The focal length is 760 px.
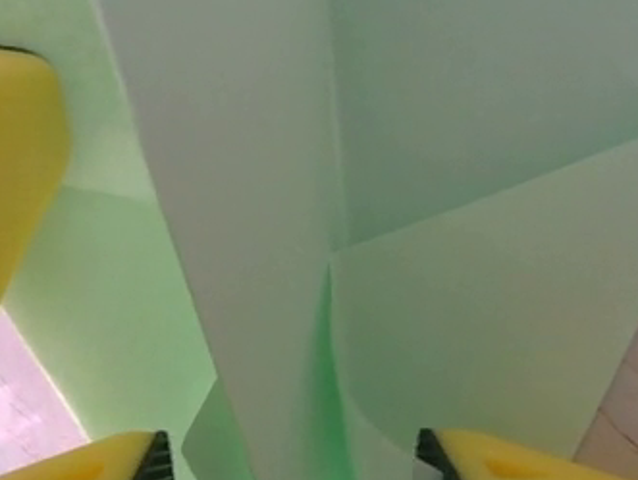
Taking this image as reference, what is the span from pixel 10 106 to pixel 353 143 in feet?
0.138

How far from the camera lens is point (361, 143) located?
9.7 cm

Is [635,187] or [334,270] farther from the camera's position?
[334,270]

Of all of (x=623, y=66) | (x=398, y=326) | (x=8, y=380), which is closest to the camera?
(x=623, y=66)

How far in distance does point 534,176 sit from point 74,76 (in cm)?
5.6

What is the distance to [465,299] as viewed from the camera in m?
0.092

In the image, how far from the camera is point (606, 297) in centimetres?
8.3

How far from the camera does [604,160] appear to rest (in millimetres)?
80

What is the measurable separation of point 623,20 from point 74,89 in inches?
2.47

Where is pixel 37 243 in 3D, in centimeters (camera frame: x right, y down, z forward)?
(-3.8, 0.1, 10.1)

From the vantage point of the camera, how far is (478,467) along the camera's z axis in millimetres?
80

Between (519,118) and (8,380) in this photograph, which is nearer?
(519,118)

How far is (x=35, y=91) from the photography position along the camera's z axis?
8.6 cm

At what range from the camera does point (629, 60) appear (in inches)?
3.01

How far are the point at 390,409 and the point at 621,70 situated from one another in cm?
5.1

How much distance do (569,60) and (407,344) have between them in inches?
1.56

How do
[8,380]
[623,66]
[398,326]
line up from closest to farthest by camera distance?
[623,66]
[398,326]
[8,380]

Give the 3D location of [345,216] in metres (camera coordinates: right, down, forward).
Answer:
(0.003, -0.003, 0.100)

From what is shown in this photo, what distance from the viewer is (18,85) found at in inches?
3.22

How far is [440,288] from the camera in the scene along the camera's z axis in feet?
0.306

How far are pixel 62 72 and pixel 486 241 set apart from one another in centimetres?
5.5

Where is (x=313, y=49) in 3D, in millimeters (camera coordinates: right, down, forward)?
(-1, -24, 95)
